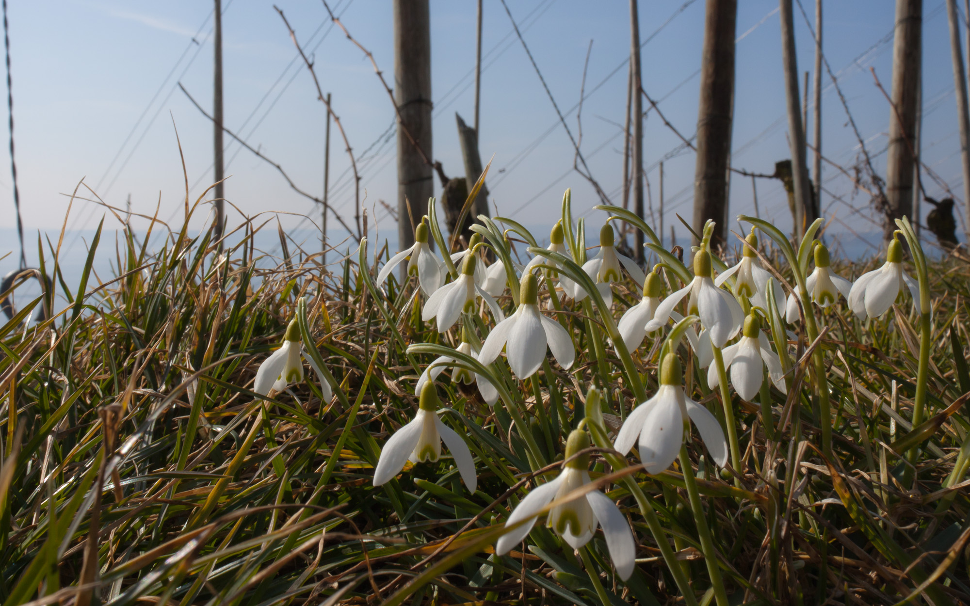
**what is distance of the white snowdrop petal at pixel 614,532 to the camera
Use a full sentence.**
The scene depth at the white snowdrop petal at pixel 614,532 is 13.6 centimetres.

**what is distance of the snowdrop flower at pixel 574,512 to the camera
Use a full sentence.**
The scene depth at the snowdrop flower at pixel 574,512 is 14.3 centimetres.

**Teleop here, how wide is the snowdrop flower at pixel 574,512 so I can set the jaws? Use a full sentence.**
A grasp on the snowdrop flower at pixel 574,512 requires a jaw opening of about 3.1 centimetres.

